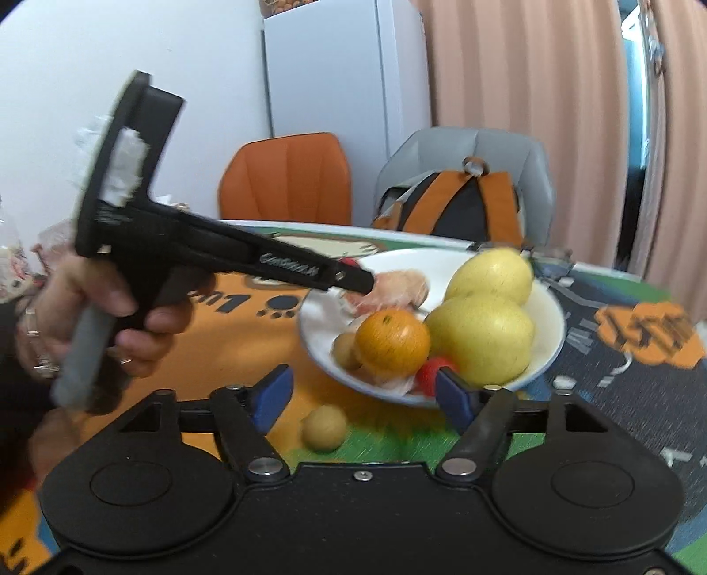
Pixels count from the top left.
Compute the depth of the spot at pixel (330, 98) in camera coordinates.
Roughly 1011mm from the viewpoint.
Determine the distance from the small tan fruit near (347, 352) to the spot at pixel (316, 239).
About 325mm, straight-line.
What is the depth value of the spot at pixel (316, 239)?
Its depth is about 504mm.
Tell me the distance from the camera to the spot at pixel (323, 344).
Roughly 230mm from the viewpoint.
